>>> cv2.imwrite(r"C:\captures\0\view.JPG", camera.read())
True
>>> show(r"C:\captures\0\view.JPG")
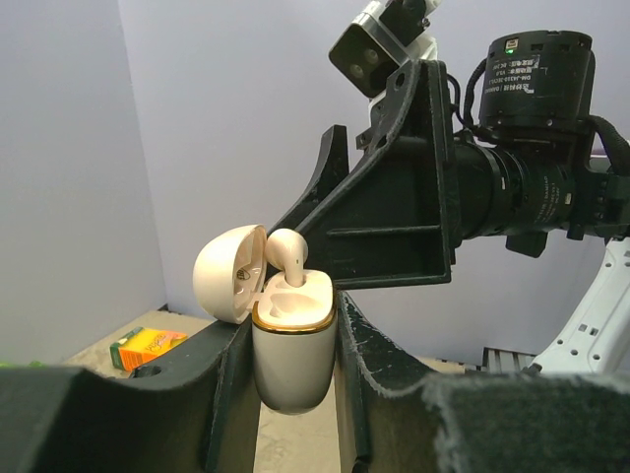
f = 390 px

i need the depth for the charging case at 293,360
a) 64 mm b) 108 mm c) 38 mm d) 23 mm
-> b
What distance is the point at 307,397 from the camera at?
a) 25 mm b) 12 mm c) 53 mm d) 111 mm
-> d
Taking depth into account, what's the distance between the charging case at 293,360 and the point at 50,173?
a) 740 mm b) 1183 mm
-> a
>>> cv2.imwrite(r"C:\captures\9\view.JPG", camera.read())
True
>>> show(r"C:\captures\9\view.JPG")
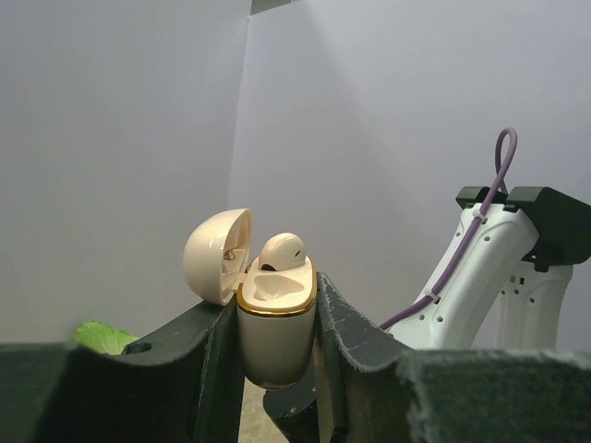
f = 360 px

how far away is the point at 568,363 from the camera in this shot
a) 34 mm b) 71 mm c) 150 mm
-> a
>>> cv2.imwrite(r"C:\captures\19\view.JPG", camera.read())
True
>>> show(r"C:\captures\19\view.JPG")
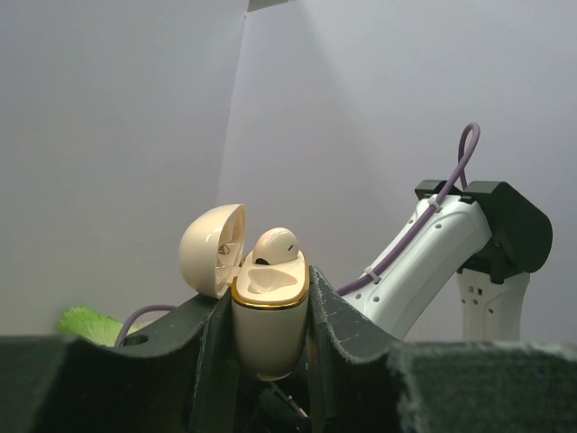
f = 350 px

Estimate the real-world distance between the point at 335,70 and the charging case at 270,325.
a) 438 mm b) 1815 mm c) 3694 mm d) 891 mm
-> d
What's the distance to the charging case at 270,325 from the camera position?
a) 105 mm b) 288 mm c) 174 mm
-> a
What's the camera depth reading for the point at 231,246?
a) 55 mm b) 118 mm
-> b
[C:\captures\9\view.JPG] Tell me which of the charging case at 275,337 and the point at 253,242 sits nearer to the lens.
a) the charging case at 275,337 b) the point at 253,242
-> a
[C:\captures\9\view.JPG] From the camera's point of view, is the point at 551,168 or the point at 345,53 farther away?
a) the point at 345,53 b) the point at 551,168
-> a
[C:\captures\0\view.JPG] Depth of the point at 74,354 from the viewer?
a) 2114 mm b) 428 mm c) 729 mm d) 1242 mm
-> c
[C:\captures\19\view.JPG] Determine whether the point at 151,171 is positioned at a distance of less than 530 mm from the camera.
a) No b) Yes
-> a
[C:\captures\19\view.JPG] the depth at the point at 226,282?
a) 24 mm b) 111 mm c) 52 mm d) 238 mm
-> b
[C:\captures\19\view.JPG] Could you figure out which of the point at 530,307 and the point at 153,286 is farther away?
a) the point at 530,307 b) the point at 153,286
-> b
